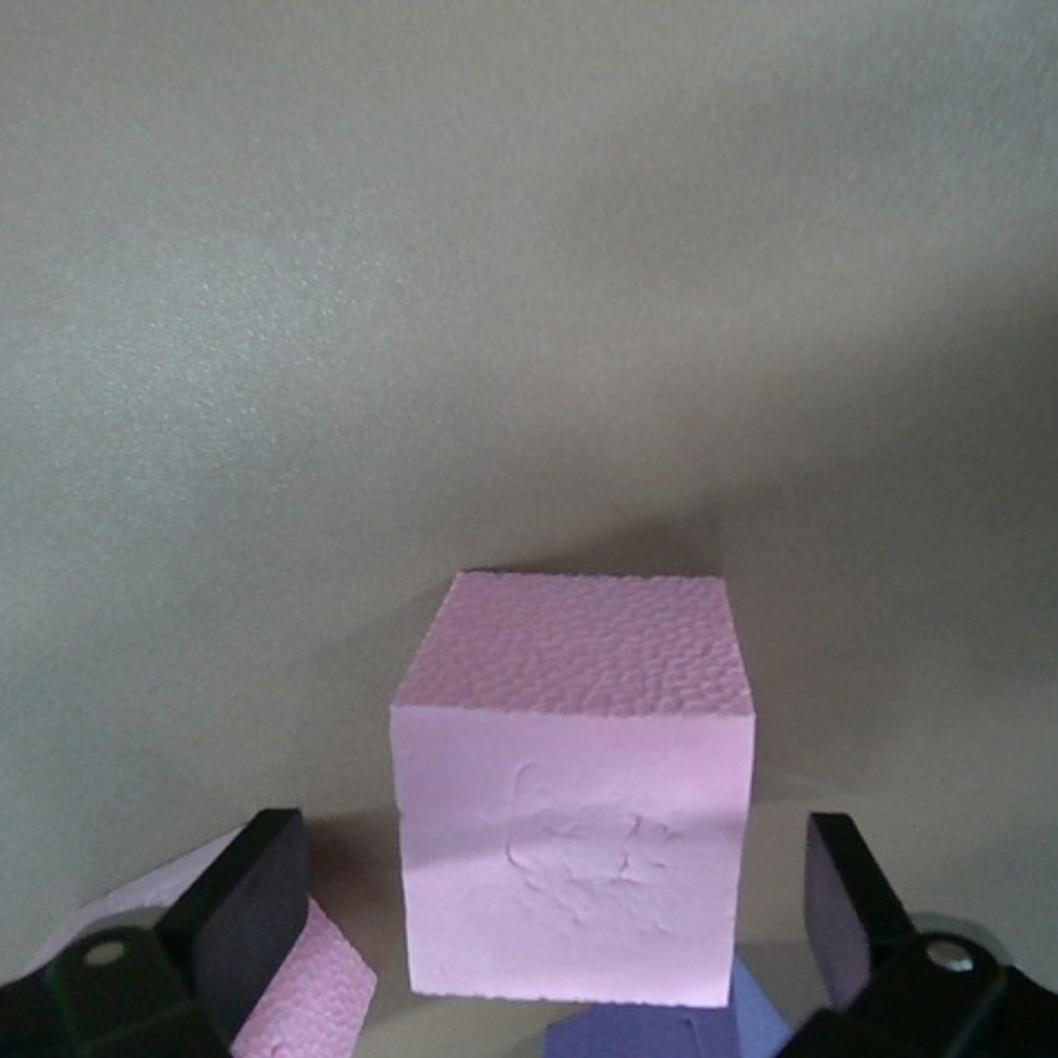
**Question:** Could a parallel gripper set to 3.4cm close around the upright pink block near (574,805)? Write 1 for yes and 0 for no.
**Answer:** 0

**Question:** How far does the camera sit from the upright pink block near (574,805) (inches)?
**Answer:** approximately 6in

